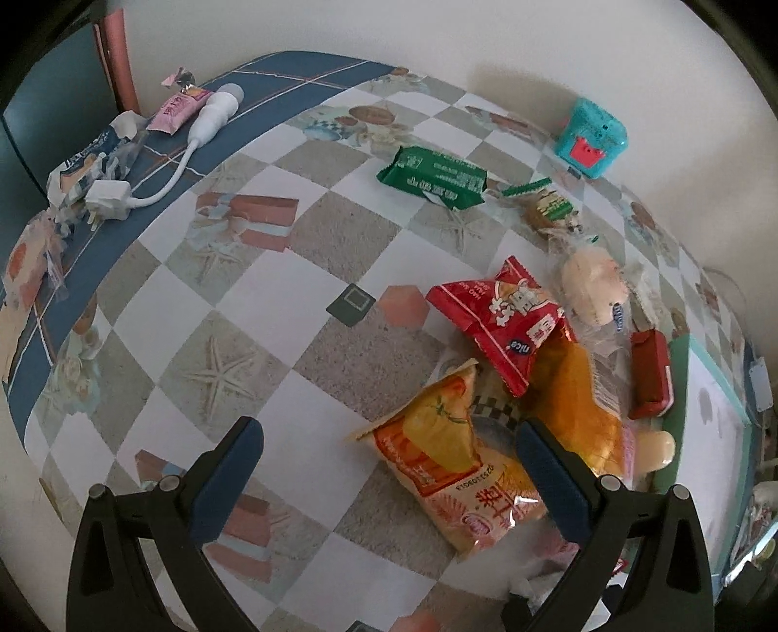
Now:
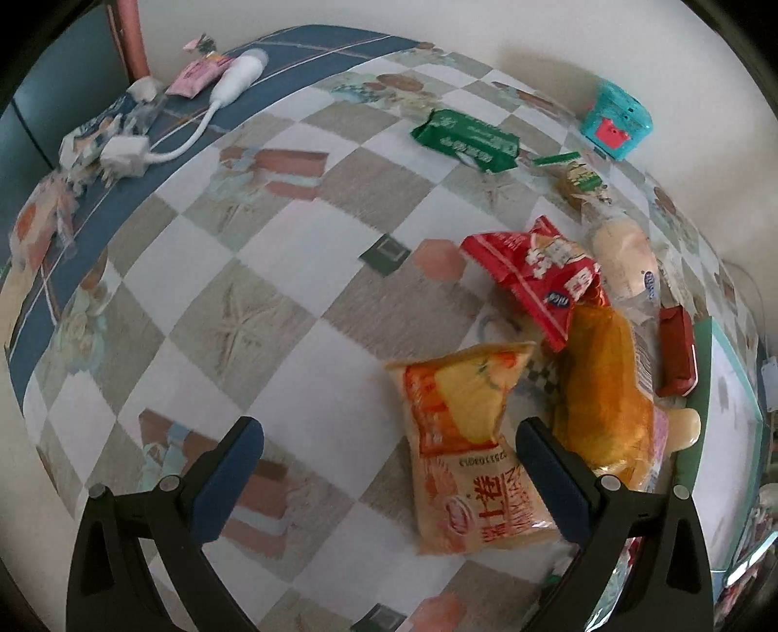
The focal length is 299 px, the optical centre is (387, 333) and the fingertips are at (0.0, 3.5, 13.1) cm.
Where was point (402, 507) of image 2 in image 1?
[372, 537]
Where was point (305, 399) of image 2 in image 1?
[281, 442]
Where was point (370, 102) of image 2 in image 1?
[341, 140]
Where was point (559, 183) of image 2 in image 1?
[529, 213]
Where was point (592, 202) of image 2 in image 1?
[559, 235]
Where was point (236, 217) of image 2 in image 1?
[213, 267]
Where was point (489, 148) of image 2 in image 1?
[455, 186]
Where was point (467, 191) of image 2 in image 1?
[432, 232]
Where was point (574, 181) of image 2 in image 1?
[543, 210]
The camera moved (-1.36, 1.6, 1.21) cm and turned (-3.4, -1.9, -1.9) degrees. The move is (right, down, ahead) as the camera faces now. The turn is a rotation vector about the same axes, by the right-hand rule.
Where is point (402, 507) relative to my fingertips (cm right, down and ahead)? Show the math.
Match in image 1: (372, 537)
Lens distortion: too large to triangulate
Depth ~ 12.4 cm
Right of the camera ~ 0.7 cm
Down from the camera ~ 8.2 cm
From the fingertips = (right, down, depth) - fingertips = (0.7, 8.2, 12.4) - (0.0, 3.5, 13.1) = (0.7, 4.7, -0.7) cm
Between the fingers? no
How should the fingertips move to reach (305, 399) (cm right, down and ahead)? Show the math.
Match in image 1: (281, 442)
Lens distortion: too large to triangulate
Depth ~ 13.6 cm
Right of the camera ~ -3.9 cm
Down from the camera ~ 3.1 cm
From the fingertips = (right, down, depth) - fingertips = (-3.9, 3.1, 13.6) - (0.0, 3.5, 13.1) = (-3.9, -0.4, 0.5) cm
Between the fingers? maybe
